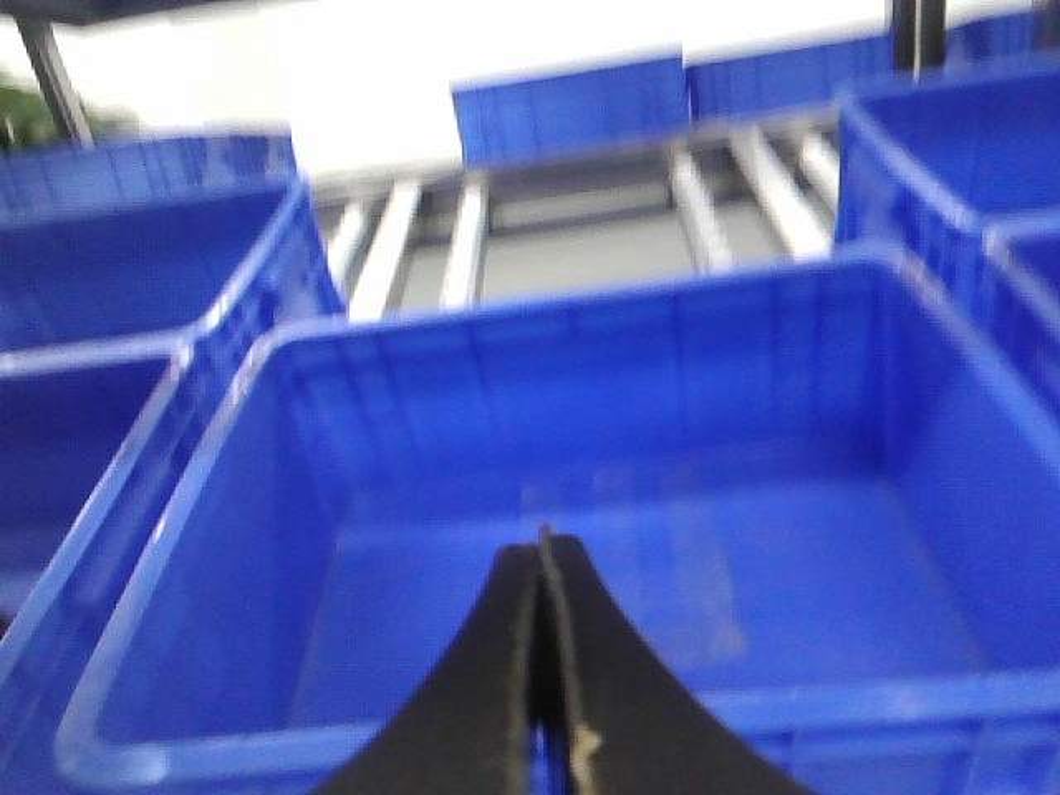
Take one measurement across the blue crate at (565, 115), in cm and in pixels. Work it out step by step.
Physical size: about 41.9 cm
Edges: (459, 129), (685, 96)
Size in pixels = sqrt((685 - 459)^2 + (129 - 96)^2) = 228 px
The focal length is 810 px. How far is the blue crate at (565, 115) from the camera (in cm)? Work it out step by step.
Depth = focal length * physical size / size in pixels = 810 * 41.9 / 228 = 148.9 cm
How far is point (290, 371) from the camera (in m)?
0.568
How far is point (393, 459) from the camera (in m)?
0.623
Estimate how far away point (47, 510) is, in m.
0.669
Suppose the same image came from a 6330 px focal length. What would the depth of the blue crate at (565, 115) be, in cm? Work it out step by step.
Depth = focal length * physical size / size in pixels = 6330 * 41.9 / 228 = 1163.3 cm
